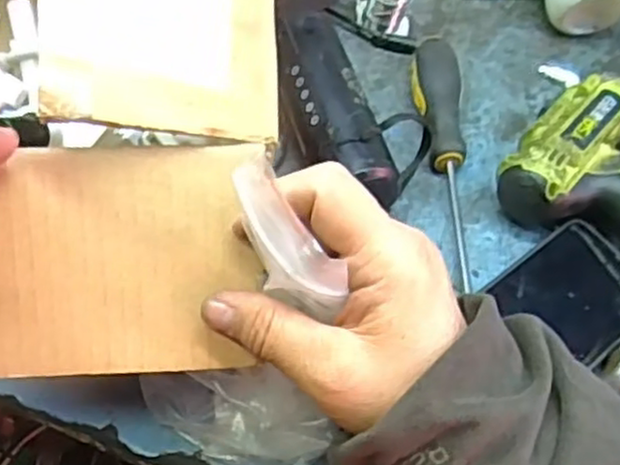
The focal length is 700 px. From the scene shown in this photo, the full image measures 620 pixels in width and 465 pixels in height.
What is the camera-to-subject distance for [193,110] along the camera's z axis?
11.88 inches

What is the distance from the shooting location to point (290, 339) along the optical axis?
11.18 inches

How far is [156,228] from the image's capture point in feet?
0.998

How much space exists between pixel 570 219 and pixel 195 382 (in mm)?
272

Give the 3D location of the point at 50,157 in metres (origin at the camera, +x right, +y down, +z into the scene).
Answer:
(-0.111, -0.031, 0.296)

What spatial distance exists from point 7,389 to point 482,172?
35.1 cm

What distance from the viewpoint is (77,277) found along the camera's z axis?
298 mm

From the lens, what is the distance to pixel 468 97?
0.568m

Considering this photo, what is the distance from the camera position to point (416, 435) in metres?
0.270

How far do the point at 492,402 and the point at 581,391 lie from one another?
49 mm

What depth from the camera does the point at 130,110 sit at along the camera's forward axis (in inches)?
11.46

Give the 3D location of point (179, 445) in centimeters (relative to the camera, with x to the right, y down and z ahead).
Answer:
(-7.3, 11.9, 36.8)

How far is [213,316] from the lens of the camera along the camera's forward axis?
0.298 m

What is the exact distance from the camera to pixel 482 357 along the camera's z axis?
287mm

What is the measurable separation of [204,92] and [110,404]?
18.5 cm

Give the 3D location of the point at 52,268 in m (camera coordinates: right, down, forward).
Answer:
(-0.113, 0.016, 0.297)
